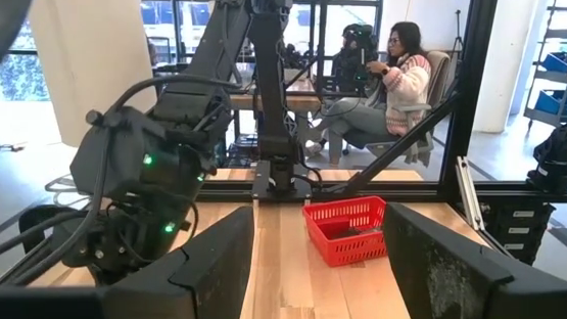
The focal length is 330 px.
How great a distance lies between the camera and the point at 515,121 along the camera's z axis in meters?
4.245

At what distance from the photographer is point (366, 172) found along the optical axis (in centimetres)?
69.5

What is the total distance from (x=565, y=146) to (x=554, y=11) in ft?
14.141

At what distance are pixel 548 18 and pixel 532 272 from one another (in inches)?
199.33

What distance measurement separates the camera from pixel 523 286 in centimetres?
5.5

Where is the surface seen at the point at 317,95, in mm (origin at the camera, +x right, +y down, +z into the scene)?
(213, -401, 2081)

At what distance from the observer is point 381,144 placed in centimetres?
221.3

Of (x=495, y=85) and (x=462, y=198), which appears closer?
(x=462, y=198)

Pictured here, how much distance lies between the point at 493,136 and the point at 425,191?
392.4cm

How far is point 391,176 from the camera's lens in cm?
83.2

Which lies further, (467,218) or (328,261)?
(467,218)

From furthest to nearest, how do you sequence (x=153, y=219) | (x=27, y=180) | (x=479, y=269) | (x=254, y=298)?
(x=27, y=180)
(x=254, y=298)
(x=153, y=219)
(x=479, y=269)

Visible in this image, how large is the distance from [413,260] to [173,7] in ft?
15.230

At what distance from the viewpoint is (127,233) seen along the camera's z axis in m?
0.304

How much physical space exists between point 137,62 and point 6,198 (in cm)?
272.5

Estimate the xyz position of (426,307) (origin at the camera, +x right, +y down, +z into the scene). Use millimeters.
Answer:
(35, 36, 79)

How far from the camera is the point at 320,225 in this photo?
22.23 inches

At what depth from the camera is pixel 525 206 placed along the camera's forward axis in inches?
27.71

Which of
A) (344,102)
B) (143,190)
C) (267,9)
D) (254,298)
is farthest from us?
(344,102)

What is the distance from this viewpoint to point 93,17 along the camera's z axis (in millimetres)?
452

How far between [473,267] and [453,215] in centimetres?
68.0

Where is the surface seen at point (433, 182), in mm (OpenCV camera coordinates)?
(349, 53, 758)

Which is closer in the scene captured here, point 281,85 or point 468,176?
point 281,85
